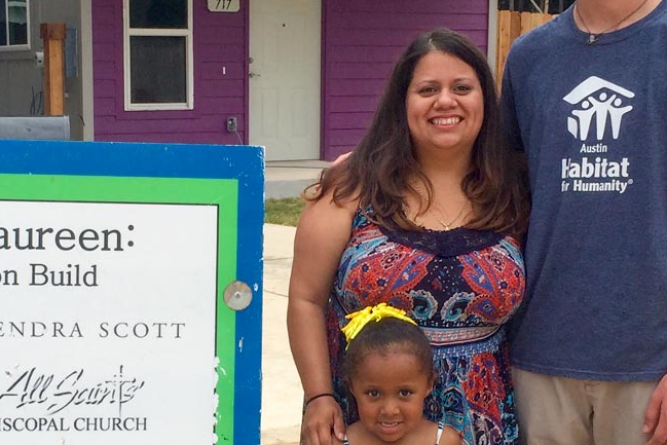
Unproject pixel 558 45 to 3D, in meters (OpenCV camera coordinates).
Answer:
(0.50, -0.39, 2.92)

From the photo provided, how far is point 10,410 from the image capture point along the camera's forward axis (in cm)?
213

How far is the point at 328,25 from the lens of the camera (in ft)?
50.4

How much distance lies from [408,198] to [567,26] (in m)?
0.54

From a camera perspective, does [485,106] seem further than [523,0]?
No

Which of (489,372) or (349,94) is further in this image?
(349,94)

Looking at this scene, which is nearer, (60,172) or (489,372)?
(60,172)

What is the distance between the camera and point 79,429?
2.17 m

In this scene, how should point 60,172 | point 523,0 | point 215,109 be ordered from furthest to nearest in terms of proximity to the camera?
point 523,0 > point 215,109 > point 60,172

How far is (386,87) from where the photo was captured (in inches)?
117

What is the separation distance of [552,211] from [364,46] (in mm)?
13033

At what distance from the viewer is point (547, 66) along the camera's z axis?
2.91m

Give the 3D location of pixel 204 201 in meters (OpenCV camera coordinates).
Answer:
(-0.23, -0.04, 2.21)

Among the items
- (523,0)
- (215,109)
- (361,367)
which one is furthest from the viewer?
(523,0)

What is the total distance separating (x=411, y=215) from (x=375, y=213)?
0.08m

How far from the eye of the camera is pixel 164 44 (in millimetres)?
14384

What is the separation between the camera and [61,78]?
9.90 metres

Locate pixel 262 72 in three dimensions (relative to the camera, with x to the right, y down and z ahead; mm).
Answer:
(-846, -1763, 15111)

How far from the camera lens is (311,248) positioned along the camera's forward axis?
2.85 metres

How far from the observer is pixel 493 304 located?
279 cm

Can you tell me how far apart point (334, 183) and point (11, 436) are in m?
1.05

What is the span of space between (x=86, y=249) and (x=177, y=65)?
12.6m

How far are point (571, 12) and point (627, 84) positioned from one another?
0.93ft
